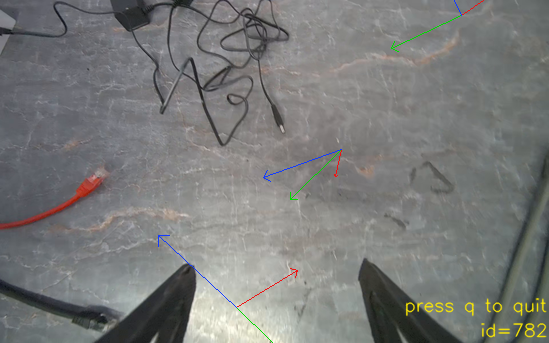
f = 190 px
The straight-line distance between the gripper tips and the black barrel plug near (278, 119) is 18 cm.
